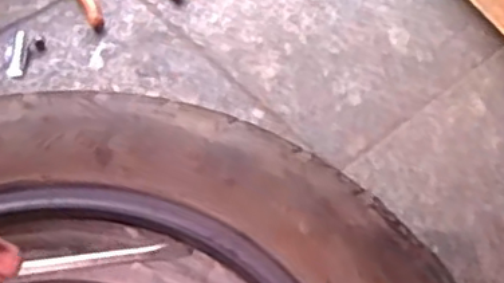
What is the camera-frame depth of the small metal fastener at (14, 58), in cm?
63.3
